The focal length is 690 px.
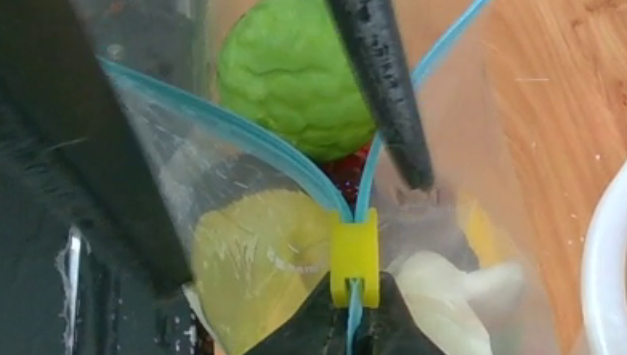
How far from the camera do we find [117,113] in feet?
0.400

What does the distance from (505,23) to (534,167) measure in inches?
4.87

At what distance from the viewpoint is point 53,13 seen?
0.380 ft

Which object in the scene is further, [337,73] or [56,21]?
[337,73]

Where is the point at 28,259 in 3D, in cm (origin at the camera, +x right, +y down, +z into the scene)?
(-15.4, 4.5, 39.2)

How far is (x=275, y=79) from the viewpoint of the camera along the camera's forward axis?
0.266 meters

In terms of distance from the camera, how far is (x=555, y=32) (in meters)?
0.470

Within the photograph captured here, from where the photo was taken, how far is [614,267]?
0.700ft

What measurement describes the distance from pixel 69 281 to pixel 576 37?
0.359m

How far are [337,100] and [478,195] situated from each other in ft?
0.525

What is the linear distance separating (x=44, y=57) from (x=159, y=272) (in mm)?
35

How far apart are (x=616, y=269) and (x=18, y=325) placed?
11.81 inches

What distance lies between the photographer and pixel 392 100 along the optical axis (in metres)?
0.097

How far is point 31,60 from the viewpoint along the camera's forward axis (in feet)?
0.324

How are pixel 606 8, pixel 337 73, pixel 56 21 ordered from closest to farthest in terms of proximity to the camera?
1. pixel 56 21
2. pixel 337 73
3. pixel 606 8

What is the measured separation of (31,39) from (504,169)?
0.344m

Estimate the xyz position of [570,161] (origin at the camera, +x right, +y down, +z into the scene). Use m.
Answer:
(0.159, -0.010, 0.410)

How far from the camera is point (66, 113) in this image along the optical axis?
0.101 meters

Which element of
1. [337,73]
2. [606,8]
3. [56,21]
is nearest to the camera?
[56,21]

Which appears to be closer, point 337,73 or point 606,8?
point 337,73

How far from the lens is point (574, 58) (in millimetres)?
457

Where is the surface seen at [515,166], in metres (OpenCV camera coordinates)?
(0.124, -0.007, 0.411)
